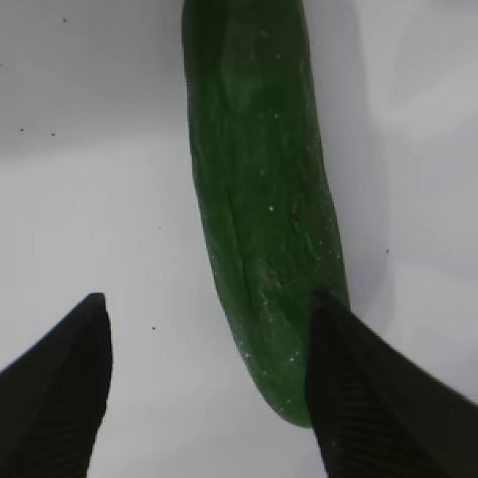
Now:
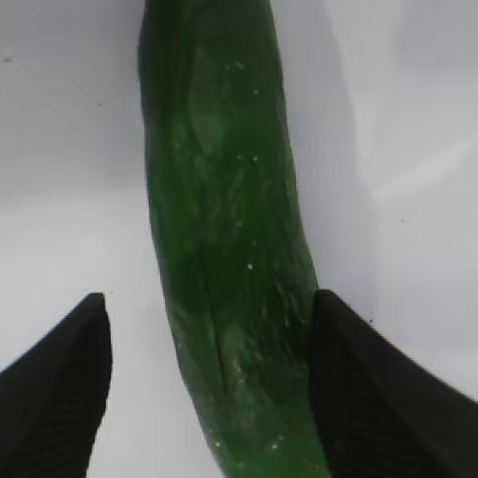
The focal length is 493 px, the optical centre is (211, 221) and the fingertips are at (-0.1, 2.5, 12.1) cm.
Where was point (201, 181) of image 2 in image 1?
[231, 135]
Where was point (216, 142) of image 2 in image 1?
[244, 100]
